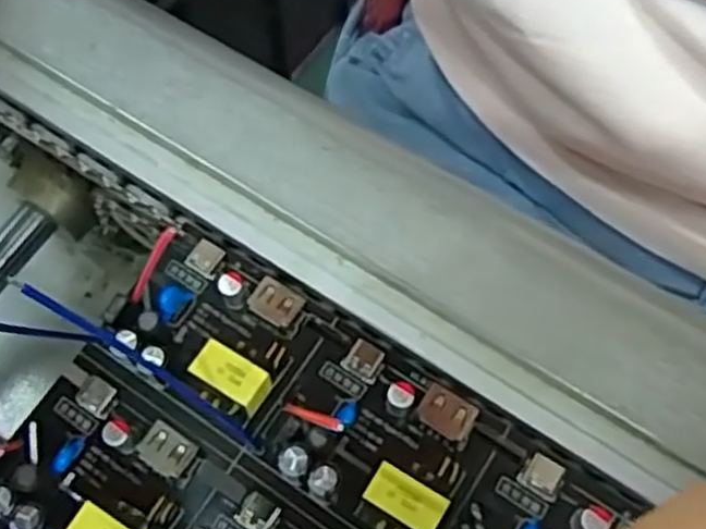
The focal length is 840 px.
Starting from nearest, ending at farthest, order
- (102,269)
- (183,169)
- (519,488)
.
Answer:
(519,488) < (183,169) < (102,269)

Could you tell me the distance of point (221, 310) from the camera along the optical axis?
22.4 cm

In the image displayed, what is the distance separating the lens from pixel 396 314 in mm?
215

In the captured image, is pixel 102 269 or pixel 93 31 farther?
pixel 102 269

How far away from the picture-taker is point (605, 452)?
203mm

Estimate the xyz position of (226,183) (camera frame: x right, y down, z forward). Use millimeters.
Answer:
(-35, -22, 229)

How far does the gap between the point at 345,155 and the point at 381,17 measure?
23.5 cm

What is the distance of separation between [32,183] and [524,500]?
0.693ft

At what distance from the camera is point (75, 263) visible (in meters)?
0.340

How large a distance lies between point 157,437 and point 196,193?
6.7 cm

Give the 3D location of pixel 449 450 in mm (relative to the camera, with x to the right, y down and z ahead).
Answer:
(24, 46, 207)

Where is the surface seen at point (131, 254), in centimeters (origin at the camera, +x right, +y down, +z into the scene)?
(-9.2, -0.4, 34.1)

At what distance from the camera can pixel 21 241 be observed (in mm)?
310

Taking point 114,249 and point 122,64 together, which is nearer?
point 122,64

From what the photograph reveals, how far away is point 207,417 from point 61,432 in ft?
0.123

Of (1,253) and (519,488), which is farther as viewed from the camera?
(1,253)

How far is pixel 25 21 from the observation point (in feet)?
0.814

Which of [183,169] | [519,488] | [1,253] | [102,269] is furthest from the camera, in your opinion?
[102,269]

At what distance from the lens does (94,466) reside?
0.209 m

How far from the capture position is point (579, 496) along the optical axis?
205 millimetres

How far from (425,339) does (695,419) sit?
6.7 cm

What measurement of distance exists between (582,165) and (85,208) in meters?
0.192

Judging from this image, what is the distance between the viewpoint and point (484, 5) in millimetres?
266
